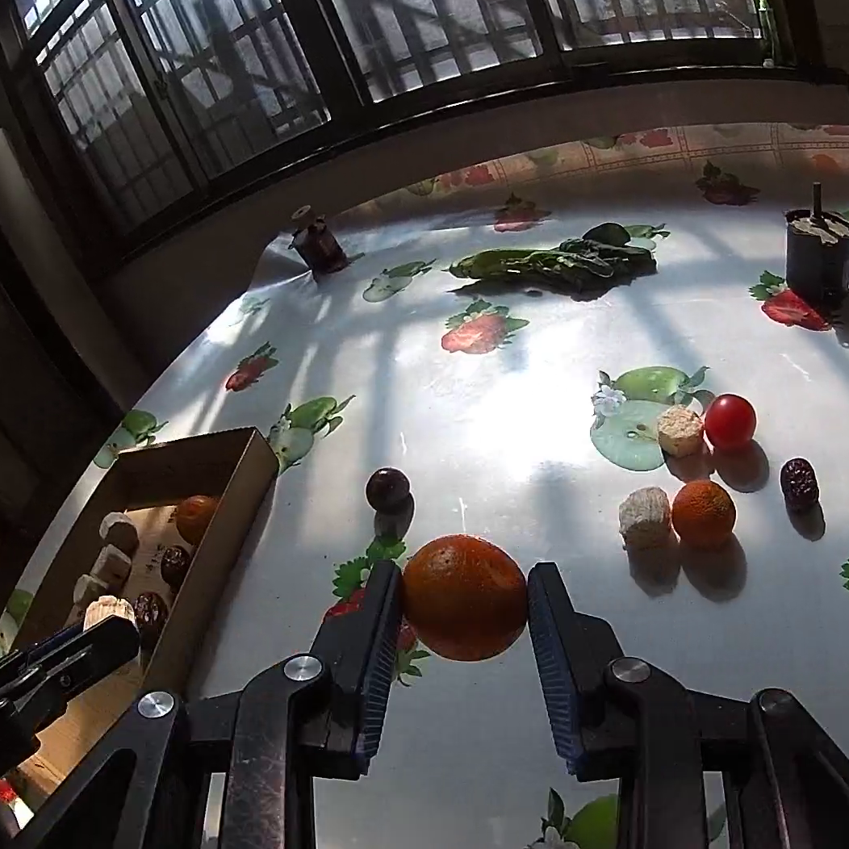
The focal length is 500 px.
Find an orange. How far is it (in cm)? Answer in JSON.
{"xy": [466, 596], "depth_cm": 11.2}
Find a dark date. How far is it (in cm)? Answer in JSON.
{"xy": [799, 483], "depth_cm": 19.5}
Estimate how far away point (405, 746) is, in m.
0.186
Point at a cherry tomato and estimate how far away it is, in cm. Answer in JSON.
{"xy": [730, 421], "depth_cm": 22.8}
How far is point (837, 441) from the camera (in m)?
0.217
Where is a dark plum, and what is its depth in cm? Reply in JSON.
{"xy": [387, 490], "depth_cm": 27.8}
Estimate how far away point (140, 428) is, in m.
0.481
